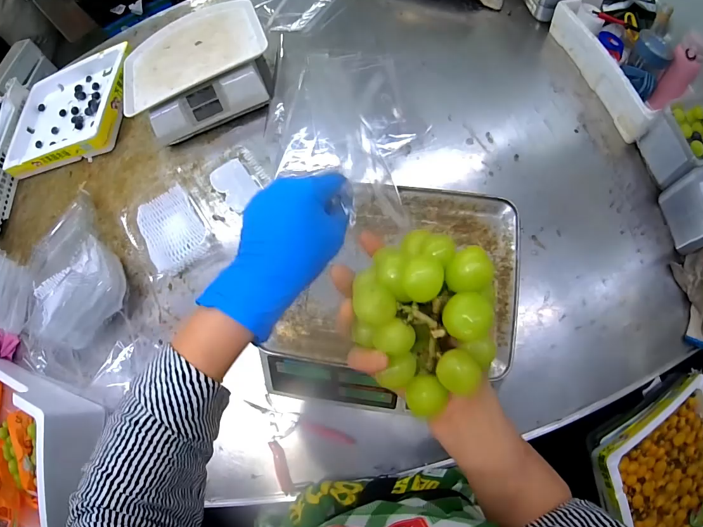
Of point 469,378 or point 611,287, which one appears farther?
point 611,287

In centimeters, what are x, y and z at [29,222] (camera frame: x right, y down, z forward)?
(-82.8, -10.2, 74.2)

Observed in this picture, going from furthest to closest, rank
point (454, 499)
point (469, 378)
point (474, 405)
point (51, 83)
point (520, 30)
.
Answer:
point (51, 83) > point (520, 30) > point (454, 499) > point (474, 405) > point (469, 378)

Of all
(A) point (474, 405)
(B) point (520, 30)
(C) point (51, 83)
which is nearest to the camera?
(A) point (474, 405)

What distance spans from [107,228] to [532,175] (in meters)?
0.845

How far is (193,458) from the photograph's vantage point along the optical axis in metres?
0.248

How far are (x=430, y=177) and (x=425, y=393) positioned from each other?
467 millimetres

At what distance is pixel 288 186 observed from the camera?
28.0cm

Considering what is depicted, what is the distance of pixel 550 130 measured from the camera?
0.643 m

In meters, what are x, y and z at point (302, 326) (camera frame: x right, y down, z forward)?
(-0.063, 0.081, 0.495)

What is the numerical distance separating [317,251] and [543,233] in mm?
481

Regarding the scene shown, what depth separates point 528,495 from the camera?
0.283 m

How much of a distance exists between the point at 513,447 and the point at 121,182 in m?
0.829

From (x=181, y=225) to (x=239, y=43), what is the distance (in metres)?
0.360

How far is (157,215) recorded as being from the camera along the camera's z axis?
25.73 inches

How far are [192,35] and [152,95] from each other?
0.166 metres

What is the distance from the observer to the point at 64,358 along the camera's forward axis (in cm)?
63.5

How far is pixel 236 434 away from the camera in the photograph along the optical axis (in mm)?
565

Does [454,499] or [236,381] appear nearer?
[454,499]

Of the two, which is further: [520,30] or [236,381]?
[520,30]

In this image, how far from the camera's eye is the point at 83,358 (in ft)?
2.037

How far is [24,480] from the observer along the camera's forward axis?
1.529 ft

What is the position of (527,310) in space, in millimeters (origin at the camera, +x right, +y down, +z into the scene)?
(282, 76, 576)
